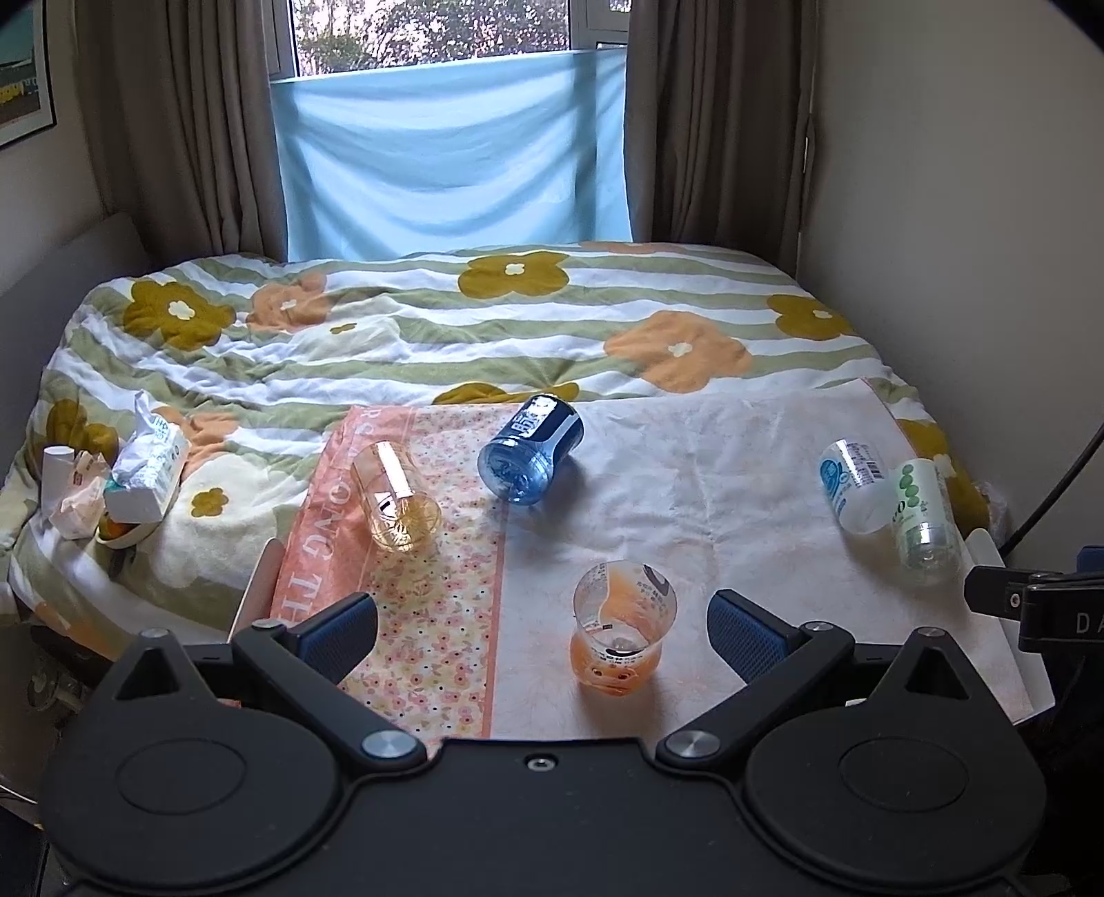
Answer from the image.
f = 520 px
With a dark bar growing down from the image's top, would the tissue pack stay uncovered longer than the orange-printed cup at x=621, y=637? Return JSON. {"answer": "no"}
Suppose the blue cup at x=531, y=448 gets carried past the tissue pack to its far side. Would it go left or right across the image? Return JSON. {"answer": "left"}
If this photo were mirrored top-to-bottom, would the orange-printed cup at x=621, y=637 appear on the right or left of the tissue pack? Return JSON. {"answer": "right"}
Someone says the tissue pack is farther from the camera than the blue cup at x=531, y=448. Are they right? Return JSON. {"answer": "yes"}
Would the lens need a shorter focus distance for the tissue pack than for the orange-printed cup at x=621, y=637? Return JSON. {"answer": "no"}
